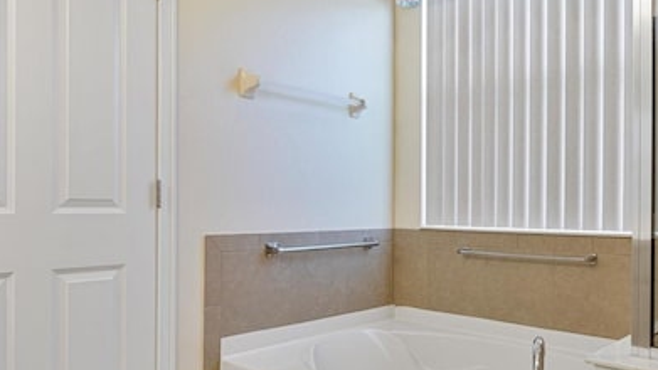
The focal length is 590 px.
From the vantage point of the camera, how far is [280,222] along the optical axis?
8.27 feet

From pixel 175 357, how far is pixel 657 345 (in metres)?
1.65

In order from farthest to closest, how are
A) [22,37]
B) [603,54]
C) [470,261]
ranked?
[470,261]
[603,54]
[22,37]

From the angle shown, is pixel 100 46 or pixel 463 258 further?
pixel 463 258

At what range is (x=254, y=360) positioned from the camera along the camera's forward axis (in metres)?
2.30

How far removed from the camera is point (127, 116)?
2125mm

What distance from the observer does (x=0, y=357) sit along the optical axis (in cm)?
185

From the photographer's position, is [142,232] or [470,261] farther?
[470,261]

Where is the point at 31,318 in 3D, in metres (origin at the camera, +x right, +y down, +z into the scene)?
(-0.91, 0.42, 1.91)

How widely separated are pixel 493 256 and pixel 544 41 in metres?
0.99

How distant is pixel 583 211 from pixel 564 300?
0.38m

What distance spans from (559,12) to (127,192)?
188 cm

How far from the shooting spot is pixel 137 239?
214cm

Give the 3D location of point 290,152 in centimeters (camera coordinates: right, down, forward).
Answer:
(-16, -14, 256)

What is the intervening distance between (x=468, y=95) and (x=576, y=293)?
3.47 feet

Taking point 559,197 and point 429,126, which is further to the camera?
point 429,126

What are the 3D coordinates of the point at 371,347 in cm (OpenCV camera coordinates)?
(19, 74, 262)

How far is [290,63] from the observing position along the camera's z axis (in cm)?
257

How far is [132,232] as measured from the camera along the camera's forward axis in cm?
213

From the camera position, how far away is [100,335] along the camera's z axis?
2.05 metres

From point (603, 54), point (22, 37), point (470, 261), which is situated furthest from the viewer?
point (470, 261)

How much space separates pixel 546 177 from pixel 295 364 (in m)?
1.33

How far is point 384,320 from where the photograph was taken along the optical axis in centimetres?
295
